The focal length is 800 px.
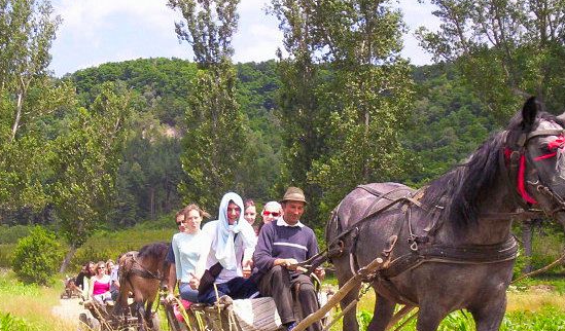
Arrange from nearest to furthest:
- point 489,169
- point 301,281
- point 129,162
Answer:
point 489,169, point 301,281, point 129,162

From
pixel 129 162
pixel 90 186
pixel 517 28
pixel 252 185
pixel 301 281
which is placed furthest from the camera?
pixel 129 162

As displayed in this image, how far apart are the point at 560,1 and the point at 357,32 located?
743 centimetres

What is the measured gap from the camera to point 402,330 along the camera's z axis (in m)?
9.99

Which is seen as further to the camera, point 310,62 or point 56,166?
point 56,166

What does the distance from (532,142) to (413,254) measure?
1078 mm

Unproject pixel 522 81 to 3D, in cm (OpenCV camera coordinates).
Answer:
(865, -303, 2944)

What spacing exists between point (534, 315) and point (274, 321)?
8817 mm

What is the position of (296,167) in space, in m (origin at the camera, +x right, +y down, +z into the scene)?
(0.60, 0.07, 33.79)

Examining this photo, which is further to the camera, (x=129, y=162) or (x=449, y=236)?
(x=129, y=162)

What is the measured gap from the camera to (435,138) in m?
49.0

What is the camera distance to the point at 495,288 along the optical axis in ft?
16.1

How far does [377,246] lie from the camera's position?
5788 millimetres

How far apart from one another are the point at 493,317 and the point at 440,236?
57 centimetres

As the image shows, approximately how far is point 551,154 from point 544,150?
0.05 m

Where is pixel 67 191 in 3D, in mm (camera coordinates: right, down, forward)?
(-10654, 1299, 39219)

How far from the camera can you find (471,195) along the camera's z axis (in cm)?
493

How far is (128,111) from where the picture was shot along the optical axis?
42.4m

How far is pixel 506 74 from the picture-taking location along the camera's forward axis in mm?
30127

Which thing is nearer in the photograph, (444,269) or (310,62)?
(444,269)

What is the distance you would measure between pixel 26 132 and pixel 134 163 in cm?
3211

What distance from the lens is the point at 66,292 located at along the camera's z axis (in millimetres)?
26001

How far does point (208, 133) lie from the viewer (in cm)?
3430
